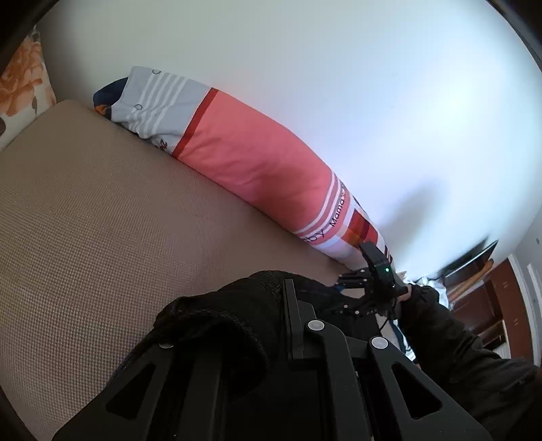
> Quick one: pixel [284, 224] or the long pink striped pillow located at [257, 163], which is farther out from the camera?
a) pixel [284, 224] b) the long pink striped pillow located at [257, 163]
a) pixel [284, 224]
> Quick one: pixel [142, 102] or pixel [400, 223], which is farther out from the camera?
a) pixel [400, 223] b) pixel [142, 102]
a) pixel [400, 223]
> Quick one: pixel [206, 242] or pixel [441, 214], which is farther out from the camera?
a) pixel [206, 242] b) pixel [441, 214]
b) pixel [441, 214]
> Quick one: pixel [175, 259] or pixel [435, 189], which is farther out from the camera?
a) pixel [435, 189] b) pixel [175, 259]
a) pixel [435, 189]
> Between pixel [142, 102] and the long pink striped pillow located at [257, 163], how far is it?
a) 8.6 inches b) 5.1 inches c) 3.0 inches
a) 8.6 inches
